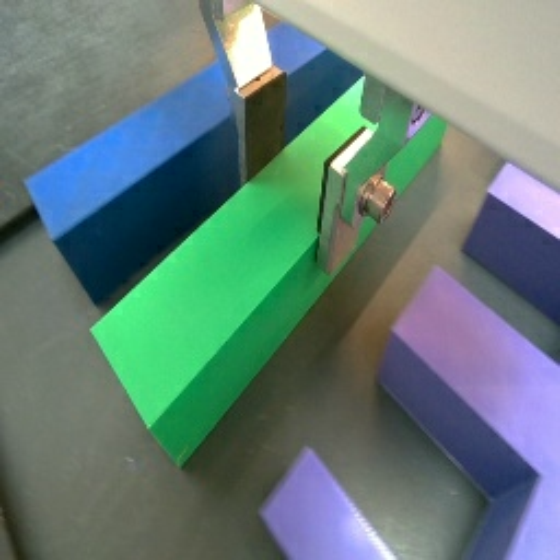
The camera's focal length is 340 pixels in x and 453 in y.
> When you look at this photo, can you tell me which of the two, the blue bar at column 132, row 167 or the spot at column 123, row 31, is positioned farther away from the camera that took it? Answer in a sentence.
Between the blue bar at column 132, row 167 and the spot at column 123, row 31, the one lying at greater depth is the spot at column 123, row 31.
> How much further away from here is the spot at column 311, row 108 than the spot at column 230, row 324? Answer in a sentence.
From the camera, the spot at column 311, row 108 is more distant than the spot at column 230, row 324 by 9 centimeters.
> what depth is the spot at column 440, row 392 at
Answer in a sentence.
The camera is separated from the spot at column 440, row 392 by 12 centimeters.
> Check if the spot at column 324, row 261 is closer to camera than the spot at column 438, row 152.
yes
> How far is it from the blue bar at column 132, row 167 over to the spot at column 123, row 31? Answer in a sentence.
The real-world distance between the blue bar at column 132, row 167 and the spot at column 123, row 31 is approximately 10 centimeters.
